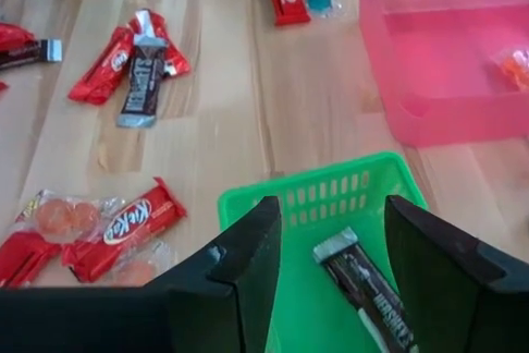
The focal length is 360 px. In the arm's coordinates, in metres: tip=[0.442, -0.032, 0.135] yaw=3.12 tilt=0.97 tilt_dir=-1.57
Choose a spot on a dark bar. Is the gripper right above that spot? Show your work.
Dark bar: pixel (363, 285)
Going straight down, the gripper lands at: (329, 310)
Offset right in the picture ~ 0.021 m
Offset up in the picture ~ 0.012 m
Picture right, in the arm's axes = (cos(yaw), sin(yaw)) = (cos(3.12), sin(3.12)) = (-1.000, 0.022)
Picture up, in the arm's axes = (-sin(yaw), cos(yaw)) = (-0.022, -1.000)
Move = offset right * picture right + offset up * picture up = 0.021 * (-1.000, 0.022) + 0.012 * (-0.022, -1.000) = (-0.021, -0.012) m
New position = tip + move = (0.442, -0.032) + (-0.021, -0.012) = (0.421, -0.044) m
Distance to move = sqrt((-0.021)**2 + (-0.012)**2) = 0.024 m
Lined up (within 0.02 m)? 0.024 >= 0.02, so no
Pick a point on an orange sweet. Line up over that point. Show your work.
Orange sweet: pixel (518, 67)
Going straight down, the gripper lands at: (329, 310)
Offset right in the picture ~ 0.176 m
Offset up in the picture ~ 0.201 m
Picture right, in the arm's axes = (cos(yaw), sin(yaw)) = (cos(3.12), sin(3.12)) = (-1.000, 0.022)
Picture up, in the arm's axes = (-sin(yaw), cos(yaw)) = (-0.022, -1.000)
Move = offset right * picture right + offset up * picture up = 0.176 * (-1.000, 0.022) + 0.201 * (-0.022, -1.000) = (-0.180, -0.197) m
New position = tip + move = (0.442, -0.032) + (-0.180, -0.197) = (0.262, -0.229) m
Distance to move = sqrt((-0.180)**2 + (-0.197)**2) = 0.267 m
Already lined up (within 0.02 m)? 0.267 >= 0.02, so no
